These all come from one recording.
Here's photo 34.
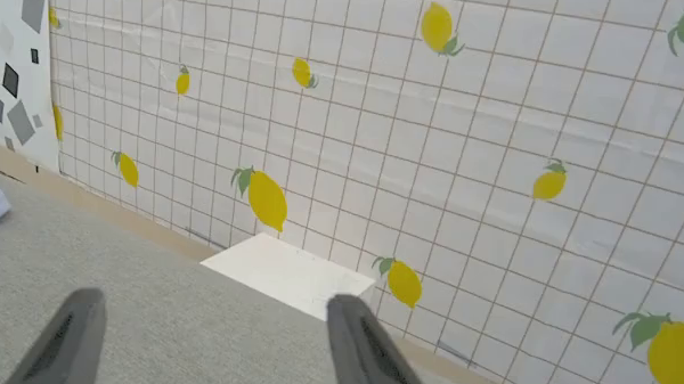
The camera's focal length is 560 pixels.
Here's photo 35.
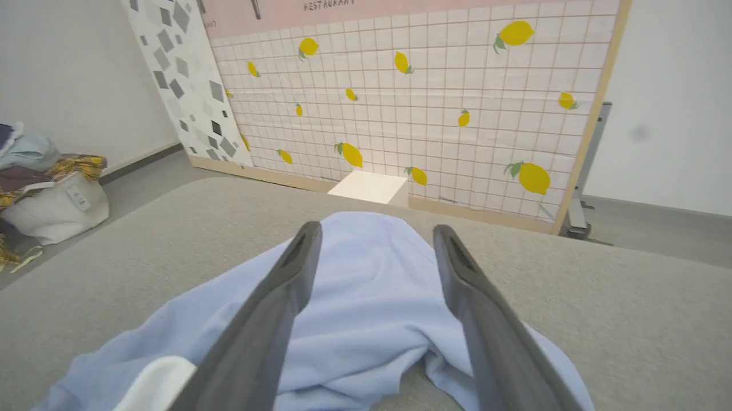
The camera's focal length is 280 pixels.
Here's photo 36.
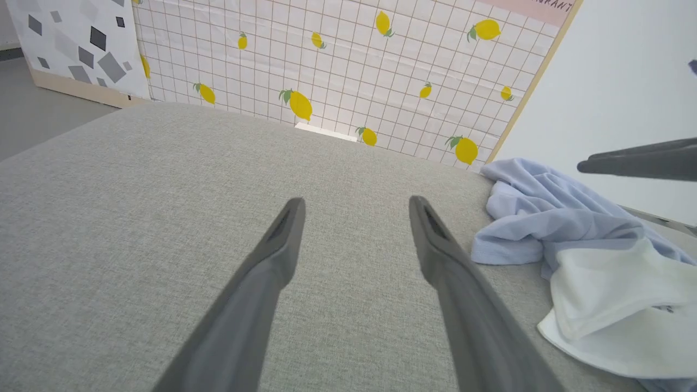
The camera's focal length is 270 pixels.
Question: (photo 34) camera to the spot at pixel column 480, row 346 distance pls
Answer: 0.831 meters

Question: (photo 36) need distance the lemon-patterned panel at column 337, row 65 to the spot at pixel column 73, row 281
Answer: 0.800 meters

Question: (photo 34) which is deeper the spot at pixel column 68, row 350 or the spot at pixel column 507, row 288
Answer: the spot at pixel column 507, row 288

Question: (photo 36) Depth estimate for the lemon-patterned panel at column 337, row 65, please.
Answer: 0.817 meters

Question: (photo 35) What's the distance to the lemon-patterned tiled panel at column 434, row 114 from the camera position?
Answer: 0.806 meters

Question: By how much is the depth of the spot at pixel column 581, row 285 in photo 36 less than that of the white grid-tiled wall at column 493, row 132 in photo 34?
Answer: 0.550 meters

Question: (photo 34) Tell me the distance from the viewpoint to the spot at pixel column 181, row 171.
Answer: 1.019 meters

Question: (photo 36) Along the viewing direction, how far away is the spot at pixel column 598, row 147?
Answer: 1.005 meters

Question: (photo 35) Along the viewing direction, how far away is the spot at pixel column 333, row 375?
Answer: 0.211 meters

